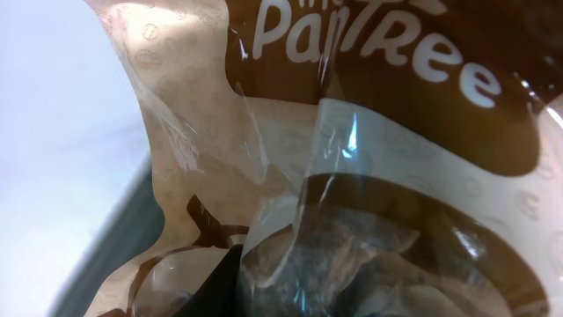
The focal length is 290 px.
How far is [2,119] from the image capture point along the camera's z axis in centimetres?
26.2

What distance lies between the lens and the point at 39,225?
0.283 metres

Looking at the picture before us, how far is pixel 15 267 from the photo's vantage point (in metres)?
0.279

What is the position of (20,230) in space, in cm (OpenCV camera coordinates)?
(-26.6, 7.2, 28.5)

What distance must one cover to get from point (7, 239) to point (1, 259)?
20 millimetres

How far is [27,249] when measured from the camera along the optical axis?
0.919 feet

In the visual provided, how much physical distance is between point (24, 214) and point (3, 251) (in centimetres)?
4.1

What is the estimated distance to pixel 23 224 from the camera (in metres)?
0.286

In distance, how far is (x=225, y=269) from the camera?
2.92 inches

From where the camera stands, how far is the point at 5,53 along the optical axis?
0.246m

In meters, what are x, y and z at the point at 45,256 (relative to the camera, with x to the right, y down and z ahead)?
(-0.228, 0.093, 0.270)

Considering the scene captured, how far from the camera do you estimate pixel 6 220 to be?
287 millimetres
